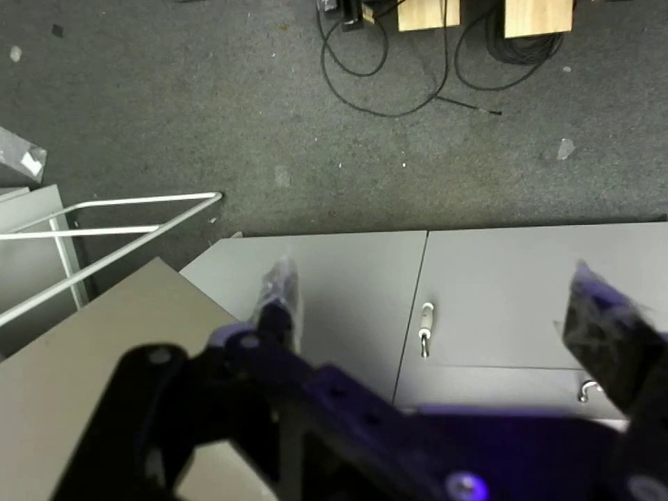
**Question:** The plain beige panel @ (107, 333) or the spot at pixel (141, 197), which one's closer? Answer in JSON.
**Answer:** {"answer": "plain beige panel @ (107, 333)"}

**Question:** How far back from the lens is the spot at pixel (639, 122), in metres? Answer in JSON.
**Answer:** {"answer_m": 1.38}

**Question:** For this image, determine the depth of the spot at pixel (480, 331). I need it in metres. Answer in JSON.
**Answer:** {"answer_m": 0.97}

